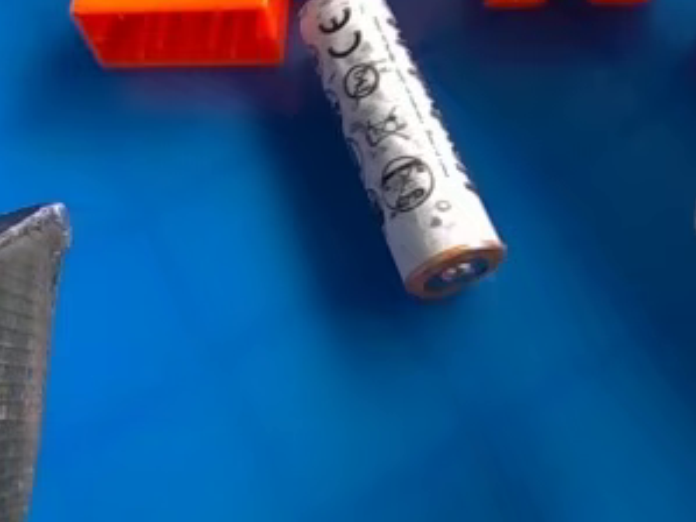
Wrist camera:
(1) Out of the point at (x=266, y=161) and the point at (x=361, y=481), which one is the farther away?
A. the point at (x=361, y=481)
B. the point at (x=266, y=161)
Solution: B
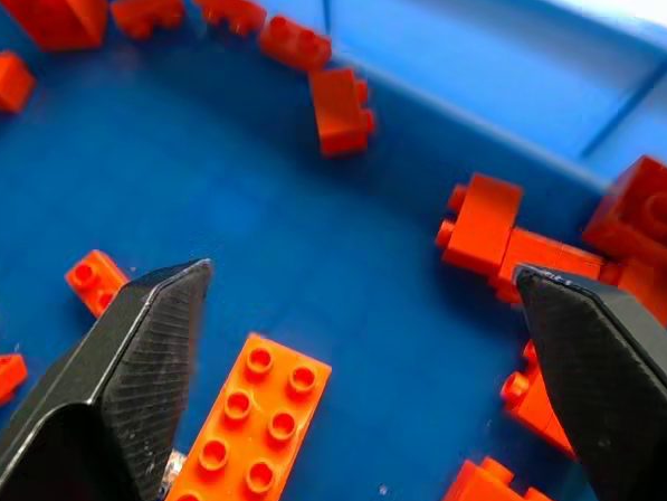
(2) Out of the point at (x=36, y=417) and the point at (x=181, y=348), which one is the farther away?
A. the point at (x=36, y=417)
B. the point at (x=181, y=348)
Solution: B
